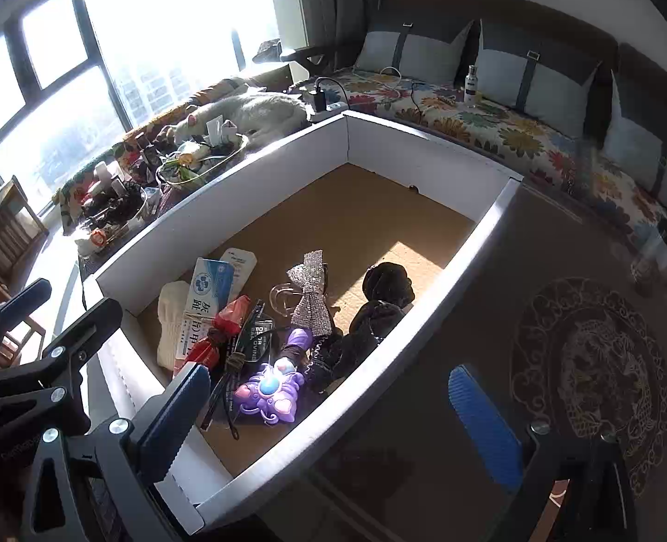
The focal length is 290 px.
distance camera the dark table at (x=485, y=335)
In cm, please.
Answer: 27.8
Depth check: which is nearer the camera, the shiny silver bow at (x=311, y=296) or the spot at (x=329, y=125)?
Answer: shiny silver bow at (x=311, y=296)
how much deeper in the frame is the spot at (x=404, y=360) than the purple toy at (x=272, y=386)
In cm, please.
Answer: 4.3
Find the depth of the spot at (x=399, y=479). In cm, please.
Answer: 20.0
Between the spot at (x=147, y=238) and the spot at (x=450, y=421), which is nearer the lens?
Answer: spot at (x=450, y=421)
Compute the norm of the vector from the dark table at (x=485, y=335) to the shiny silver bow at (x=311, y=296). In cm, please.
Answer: 19.4
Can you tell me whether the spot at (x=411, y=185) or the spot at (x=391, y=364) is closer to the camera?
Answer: spot at (x=391, y=364)
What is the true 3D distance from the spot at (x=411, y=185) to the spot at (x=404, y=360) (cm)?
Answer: 28.6
